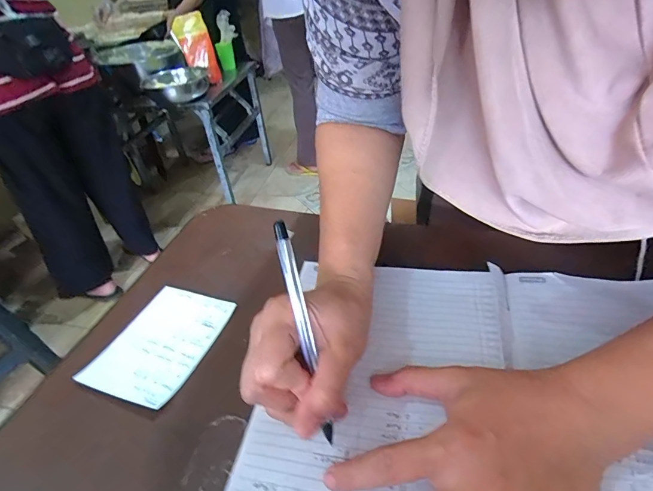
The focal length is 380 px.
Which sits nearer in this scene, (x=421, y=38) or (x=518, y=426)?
(x=421, y=38)

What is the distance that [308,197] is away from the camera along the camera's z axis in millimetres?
1907

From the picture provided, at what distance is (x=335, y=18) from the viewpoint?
0.27m

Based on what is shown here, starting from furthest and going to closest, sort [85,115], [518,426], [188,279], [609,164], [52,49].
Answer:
[85,115], [52,49], [188,279], [518,426], [609,164]

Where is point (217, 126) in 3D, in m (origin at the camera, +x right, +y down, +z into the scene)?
(-0.456, -0.499, 1.609)

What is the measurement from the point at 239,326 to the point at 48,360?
1.20 m

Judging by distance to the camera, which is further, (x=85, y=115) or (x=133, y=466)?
(x=85, y=115)

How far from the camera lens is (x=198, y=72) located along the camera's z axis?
5.146 ft

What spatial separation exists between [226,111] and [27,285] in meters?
1.08

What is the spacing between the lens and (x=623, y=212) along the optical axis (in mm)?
182

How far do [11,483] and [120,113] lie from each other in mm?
1695

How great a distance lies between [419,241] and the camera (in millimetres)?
494

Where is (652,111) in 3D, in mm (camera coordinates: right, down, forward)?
(137, -57, 161)

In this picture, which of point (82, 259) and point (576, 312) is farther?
point (82, 259)

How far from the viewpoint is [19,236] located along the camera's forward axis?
5.746 ft

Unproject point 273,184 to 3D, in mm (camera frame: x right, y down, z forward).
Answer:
(-281, -323, 2035)

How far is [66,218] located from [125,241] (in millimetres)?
306

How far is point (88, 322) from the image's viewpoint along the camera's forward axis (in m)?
1.38

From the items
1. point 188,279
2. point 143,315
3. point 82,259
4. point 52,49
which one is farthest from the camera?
point 82,259

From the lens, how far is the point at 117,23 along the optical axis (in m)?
2.15

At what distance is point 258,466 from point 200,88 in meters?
1.49

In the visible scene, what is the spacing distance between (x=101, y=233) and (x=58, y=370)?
1604 mm

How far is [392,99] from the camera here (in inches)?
13.28
